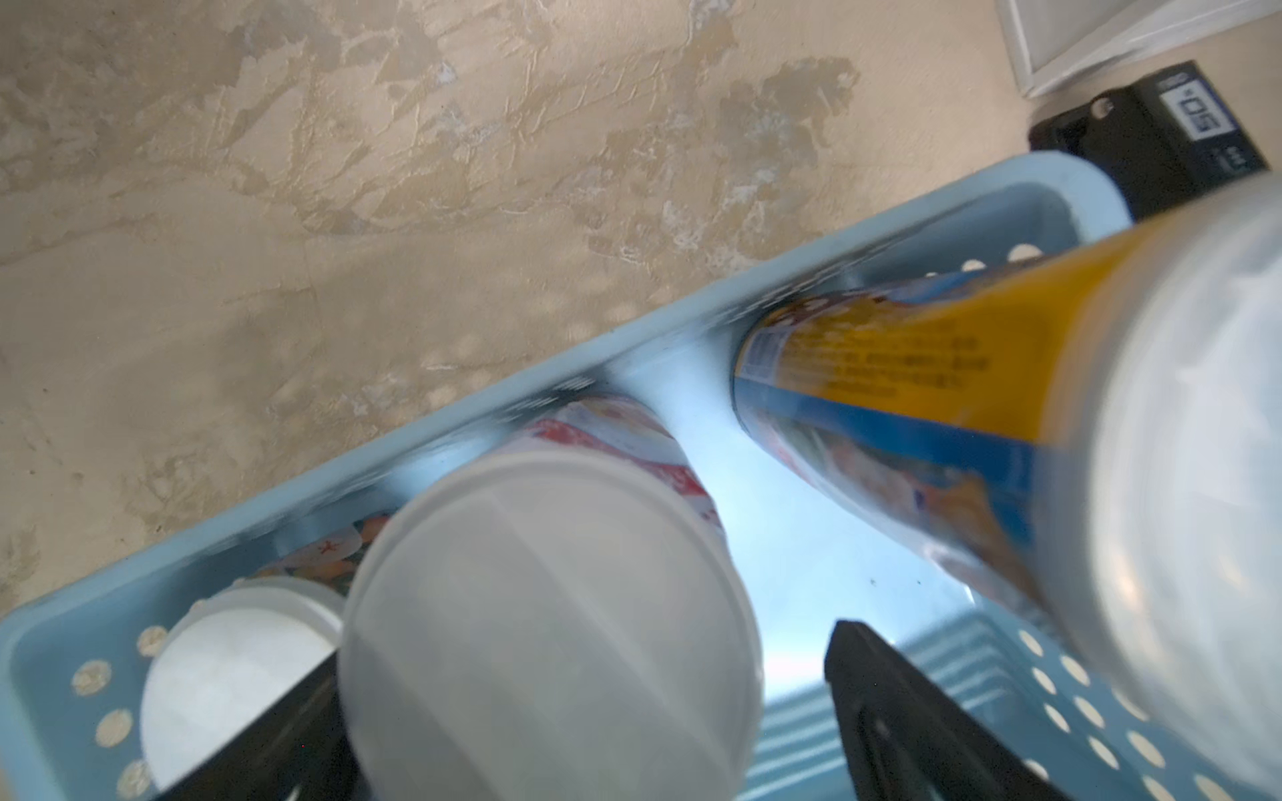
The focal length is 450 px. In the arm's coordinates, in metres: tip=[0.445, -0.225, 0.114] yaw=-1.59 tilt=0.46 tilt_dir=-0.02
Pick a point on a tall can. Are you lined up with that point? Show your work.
Tall can: pixel (972, 416)
Where the gripper would land: (624, 520)
Offset right in the picture: about 0.049 m
Offset up in the picture: about 0.047 m
Picture right, in the arm's axes = (cos(yaw), sin(yaw)) = (cos(-1.59), sin(-1.59)) = (-0.019, -1.000)
Picture up, in the arm's axes = (-sin(yaw), cos(yaw)) = (1.000, -0.019)
Move = offset right * picture right + offset up * picture up = 0.049 * (-0.019, -1.000) + 0.047 * (1.000, -0.019) = (0.046, -0.050) m
Target = tip + move = (0.445, -0.225) + (0.046, -0.050) = (0.491, -0.275) m
Distance to move = sqrt(0.046^2 + (-0.050)^2) = 0.068 m
Lined up (within 0.02 m)? 0.068 >= 0.02, so no
